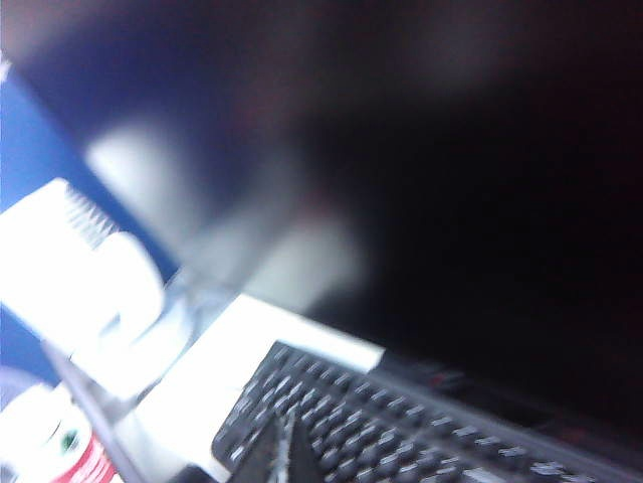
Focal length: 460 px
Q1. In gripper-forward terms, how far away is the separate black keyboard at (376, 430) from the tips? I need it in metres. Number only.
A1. 0.198

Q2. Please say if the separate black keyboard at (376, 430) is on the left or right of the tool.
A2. right

